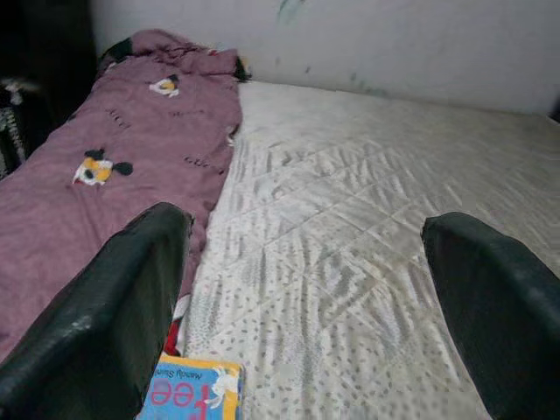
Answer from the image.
In camera coordinates, the spot at (x=212, y=158) has a depth of 81.8 cm.
The image puts the spot at (x=17, y=119) at a depth of 108.1 cm.
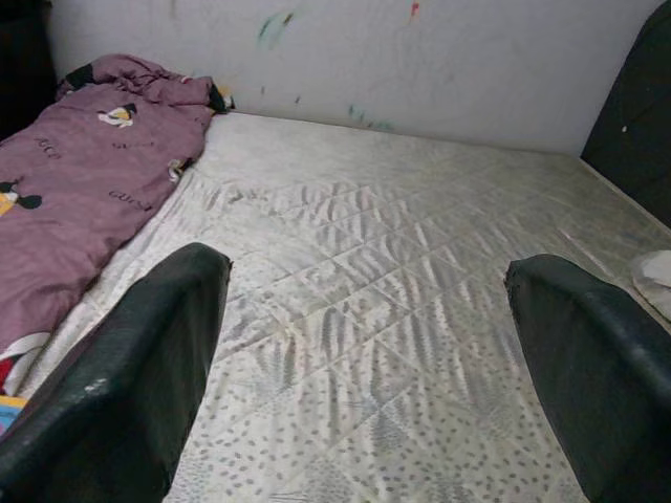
In camera coordinates, the spot at (x=30, y=172) has a depth of 87.4 cm.
The image puts the spot at (x=582, y=334) at a depth of 7.3 cm.
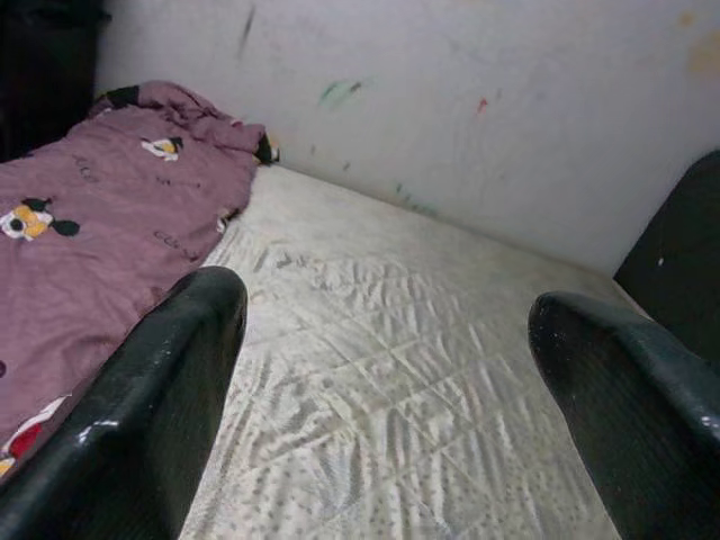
In camera coordinates, the spot at (x=393, y=419) has a depth of 65.3 cm.
The image puts the spot at (x=153, y=97) at a depth of 126.6 cm.
